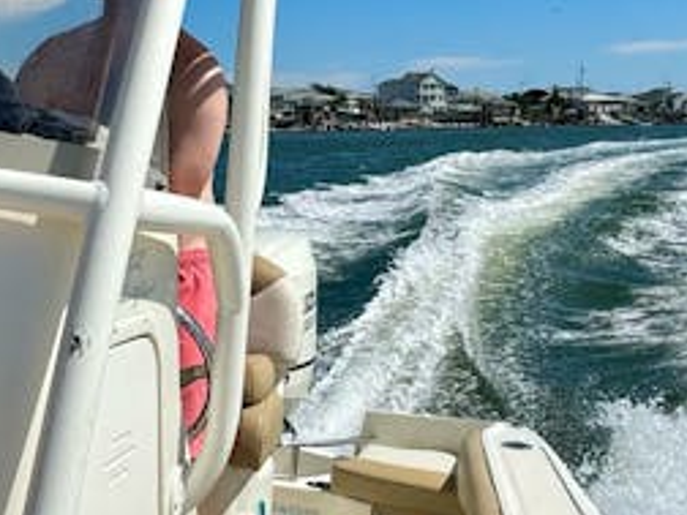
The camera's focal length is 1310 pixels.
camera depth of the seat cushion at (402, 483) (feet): 14.5
